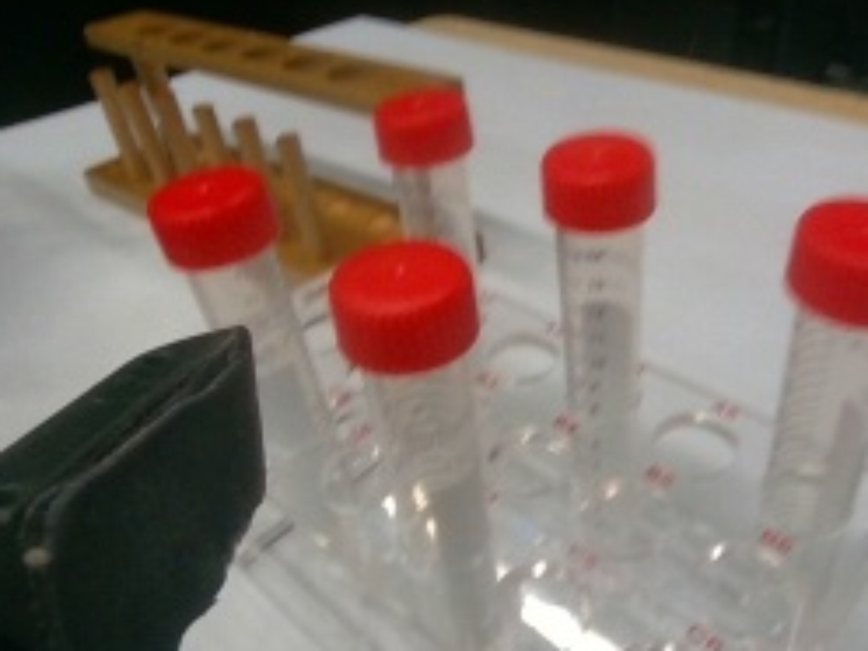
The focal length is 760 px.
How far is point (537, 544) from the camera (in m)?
0.141
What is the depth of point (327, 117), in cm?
51.5
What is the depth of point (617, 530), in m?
0.143
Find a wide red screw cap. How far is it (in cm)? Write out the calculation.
Pixel: (421, 117)
Edges: (380, 136), (466, 119)
Apparent size = sqrt((466 - 380)^2 + (136 - 119)^2) = 88 px
Real size: about 1.8 cm
Distance from the camera = focal length * real size / apparent size = 760 * 1.8 / 88 = 15.5 cm
